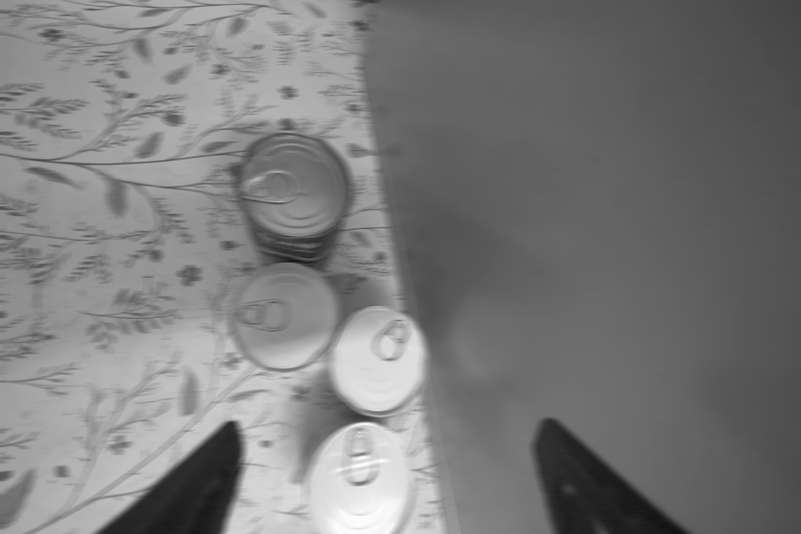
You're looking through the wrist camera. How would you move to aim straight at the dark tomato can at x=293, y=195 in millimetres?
left 60, up 37
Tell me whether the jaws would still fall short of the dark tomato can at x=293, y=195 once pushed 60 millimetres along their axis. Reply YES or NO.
YES.
